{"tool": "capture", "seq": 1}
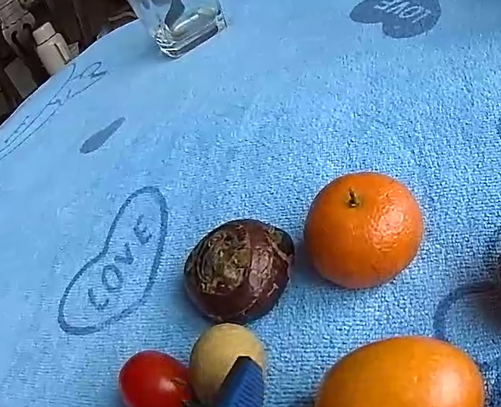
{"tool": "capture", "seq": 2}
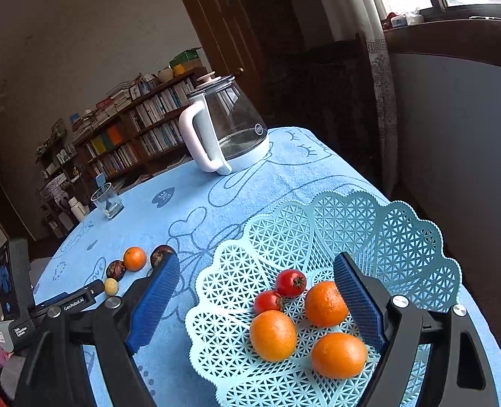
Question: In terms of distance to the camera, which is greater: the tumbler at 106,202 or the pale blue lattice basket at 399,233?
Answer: tumbler

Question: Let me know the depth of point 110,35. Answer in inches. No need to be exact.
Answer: 56

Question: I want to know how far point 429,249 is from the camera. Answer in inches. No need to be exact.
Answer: 6

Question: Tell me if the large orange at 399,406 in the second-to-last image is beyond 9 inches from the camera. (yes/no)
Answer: No

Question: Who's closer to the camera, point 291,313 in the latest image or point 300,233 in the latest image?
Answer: point 291,313 in the latest image

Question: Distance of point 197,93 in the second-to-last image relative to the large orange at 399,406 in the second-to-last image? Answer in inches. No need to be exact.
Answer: 10

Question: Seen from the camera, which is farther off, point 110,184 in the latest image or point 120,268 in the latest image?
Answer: point 110,184 in the latest image

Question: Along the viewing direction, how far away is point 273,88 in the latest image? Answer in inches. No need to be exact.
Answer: 67

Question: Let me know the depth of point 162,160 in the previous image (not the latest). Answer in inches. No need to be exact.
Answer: 10

